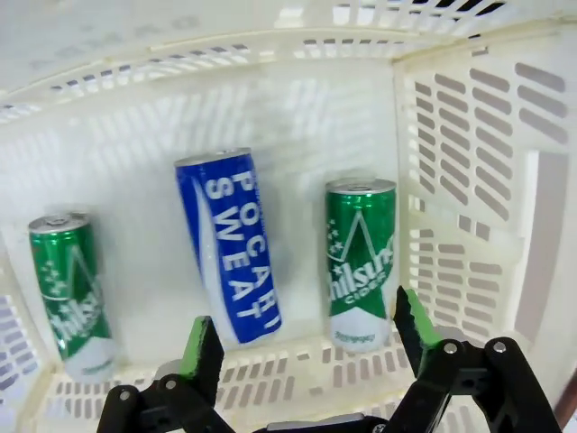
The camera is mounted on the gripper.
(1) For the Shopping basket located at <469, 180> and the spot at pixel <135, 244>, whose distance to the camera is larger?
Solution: spot at pixel <135, 244>
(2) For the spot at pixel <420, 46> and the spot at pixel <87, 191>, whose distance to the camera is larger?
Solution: spot at pixel <87, 191>
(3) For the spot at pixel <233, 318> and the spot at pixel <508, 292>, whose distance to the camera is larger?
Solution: spot at pixel <233, 318>
